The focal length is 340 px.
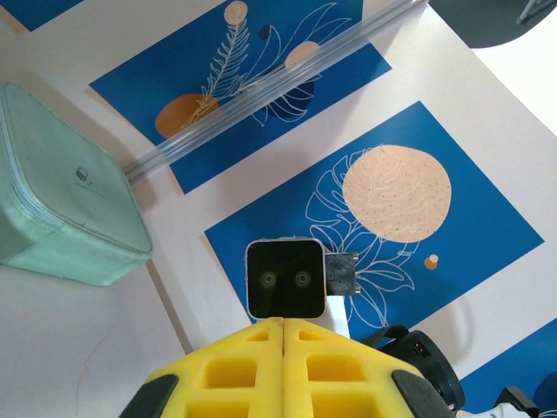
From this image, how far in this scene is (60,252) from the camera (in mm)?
407

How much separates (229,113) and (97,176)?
1.380 feet

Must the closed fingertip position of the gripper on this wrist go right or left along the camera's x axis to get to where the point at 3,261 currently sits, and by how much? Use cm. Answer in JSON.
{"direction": "left", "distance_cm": 30.5}

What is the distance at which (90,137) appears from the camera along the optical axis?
73.0cm

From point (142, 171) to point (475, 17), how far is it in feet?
3.839

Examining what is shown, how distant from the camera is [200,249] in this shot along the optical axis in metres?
0.808

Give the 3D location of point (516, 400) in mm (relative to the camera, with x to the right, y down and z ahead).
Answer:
(250, 203, 357)

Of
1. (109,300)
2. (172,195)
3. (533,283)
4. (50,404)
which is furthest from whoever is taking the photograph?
(172,195)

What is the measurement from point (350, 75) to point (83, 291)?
766 mm

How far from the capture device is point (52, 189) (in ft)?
1.280

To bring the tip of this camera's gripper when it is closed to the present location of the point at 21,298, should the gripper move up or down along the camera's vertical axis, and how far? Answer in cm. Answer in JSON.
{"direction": "down", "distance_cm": 6.8}

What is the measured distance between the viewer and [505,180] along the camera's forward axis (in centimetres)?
76.2

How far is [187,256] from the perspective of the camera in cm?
80.7

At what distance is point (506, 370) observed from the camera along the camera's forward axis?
2.164ft

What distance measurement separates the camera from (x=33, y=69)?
1.812 feet

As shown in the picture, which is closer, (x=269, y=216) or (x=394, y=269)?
(x=394, y=269)

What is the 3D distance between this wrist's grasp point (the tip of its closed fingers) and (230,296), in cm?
70.3

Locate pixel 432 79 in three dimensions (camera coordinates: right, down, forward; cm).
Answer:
(38.5, -31.9, 85.2)

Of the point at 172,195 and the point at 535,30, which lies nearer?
the point at 172,195

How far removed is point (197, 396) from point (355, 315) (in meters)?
0.711

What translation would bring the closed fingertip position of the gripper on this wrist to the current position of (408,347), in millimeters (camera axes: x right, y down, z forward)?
(95, 69, 160)

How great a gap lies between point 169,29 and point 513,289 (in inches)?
33.40

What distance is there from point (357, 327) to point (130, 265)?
46.4 cm

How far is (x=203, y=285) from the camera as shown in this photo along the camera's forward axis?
782 mm

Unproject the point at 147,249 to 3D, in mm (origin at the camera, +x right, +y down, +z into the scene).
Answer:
(-209, 67, 542)

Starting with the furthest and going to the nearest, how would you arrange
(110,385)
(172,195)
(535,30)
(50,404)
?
(535,30)
(172,195)
(110,385)
(50,404)

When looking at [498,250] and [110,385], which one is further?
[498,250]
